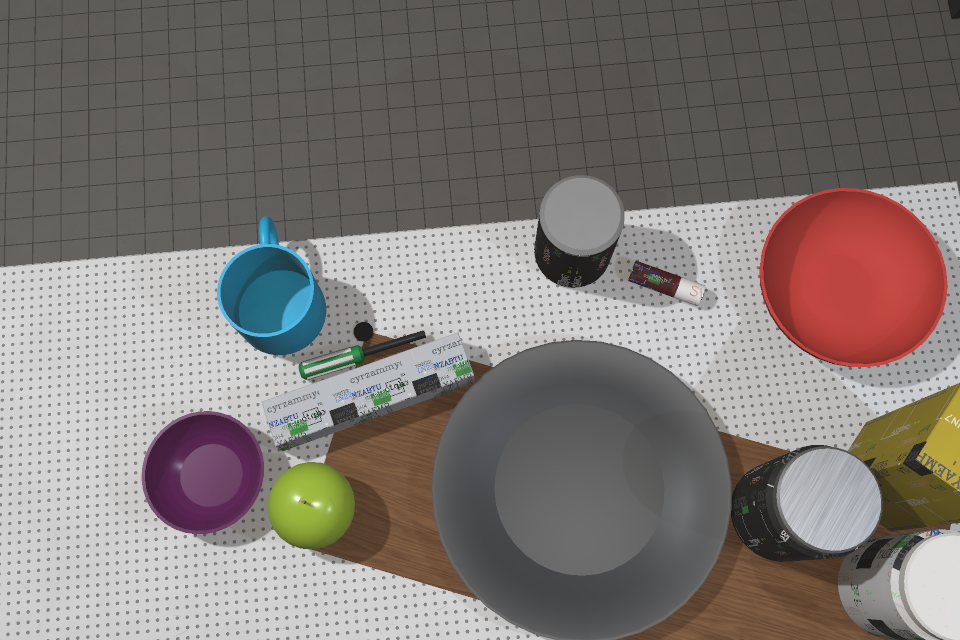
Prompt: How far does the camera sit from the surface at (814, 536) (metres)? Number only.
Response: 0.801

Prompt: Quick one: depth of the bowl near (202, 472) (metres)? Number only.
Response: 0.960

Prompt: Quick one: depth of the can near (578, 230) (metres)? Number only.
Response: 0.904

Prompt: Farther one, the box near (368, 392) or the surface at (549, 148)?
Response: surface at (549, 148)

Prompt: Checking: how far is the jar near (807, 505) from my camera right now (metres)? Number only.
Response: 0.807

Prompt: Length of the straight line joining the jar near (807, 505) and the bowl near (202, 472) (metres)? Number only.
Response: 0.529

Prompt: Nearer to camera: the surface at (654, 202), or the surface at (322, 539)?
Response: surface at (322, 539)

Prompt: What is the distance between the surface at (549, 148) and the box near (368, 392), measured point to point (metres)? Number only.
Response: 1.077

